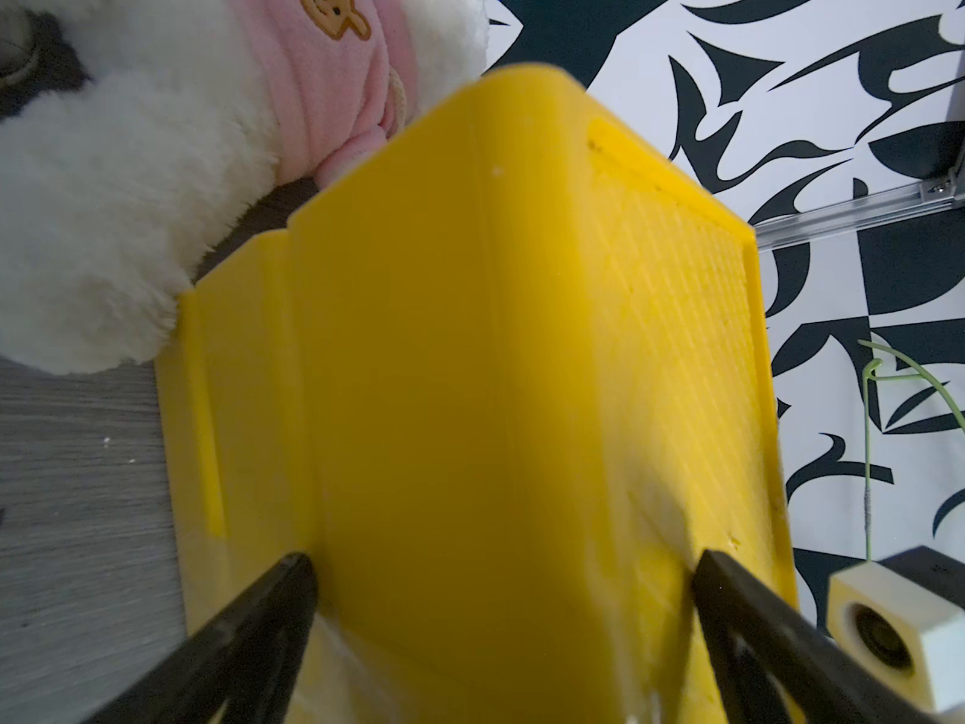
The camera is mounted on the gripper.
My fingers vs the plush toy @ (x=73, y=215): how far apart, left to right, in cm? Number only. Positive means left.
13
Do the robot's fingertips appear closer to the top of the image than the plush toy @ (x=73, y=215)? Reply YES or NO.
NO
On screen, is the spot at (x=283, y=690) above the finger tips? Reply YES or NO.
NO
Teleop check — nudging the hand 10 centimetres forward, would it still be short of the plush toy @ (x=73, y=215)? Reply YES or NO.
NO
